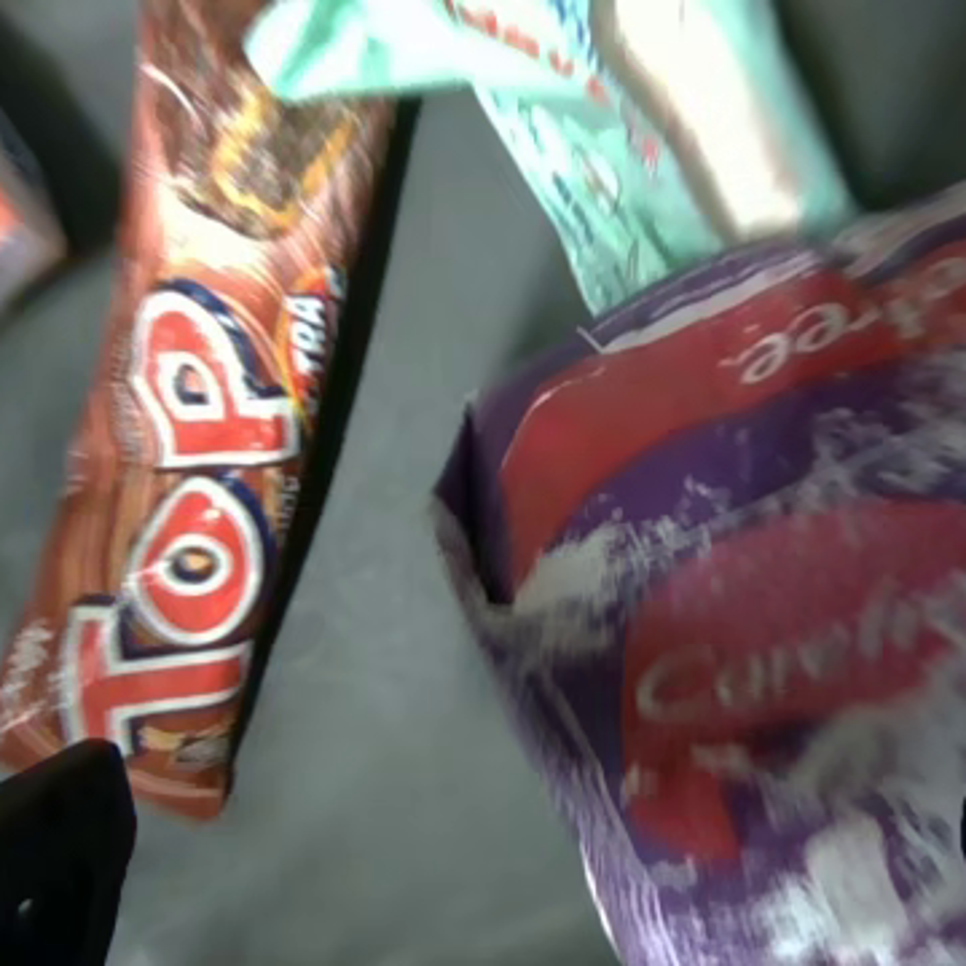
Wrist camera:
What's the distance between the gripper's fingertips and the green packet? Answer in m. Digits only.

0.11

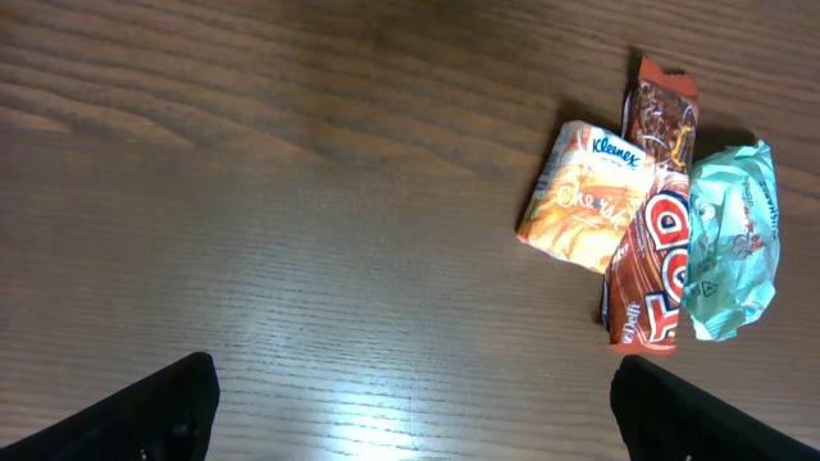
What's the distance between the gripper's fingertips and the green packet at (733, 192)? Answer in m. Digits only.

0.24

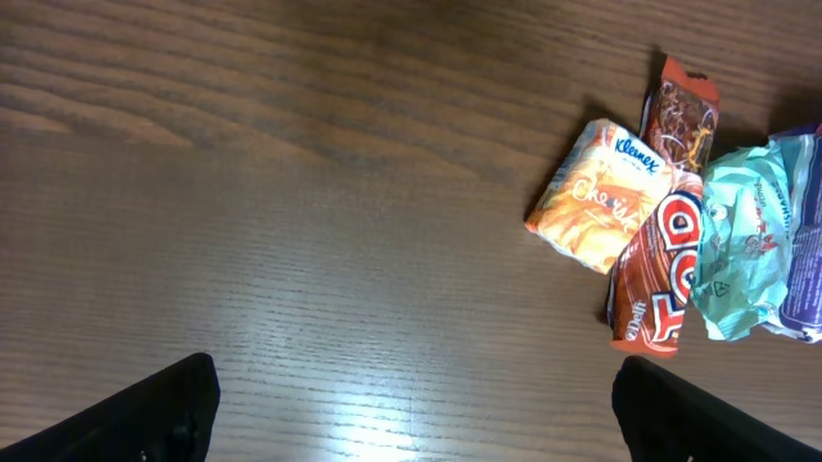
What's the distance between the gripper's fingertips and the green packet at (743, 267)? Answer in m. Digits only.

0.24

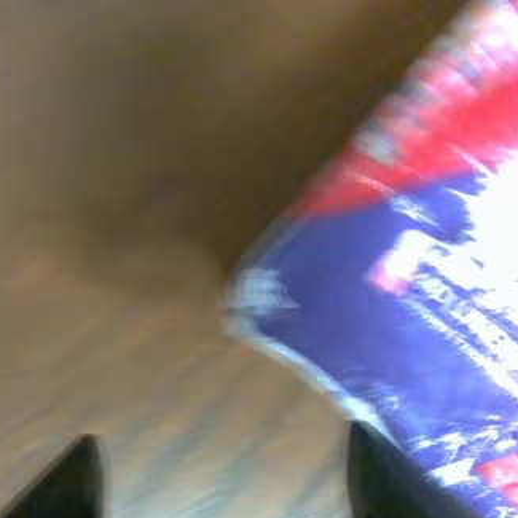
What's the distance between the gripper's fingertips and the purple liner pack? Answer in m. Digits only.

0.07

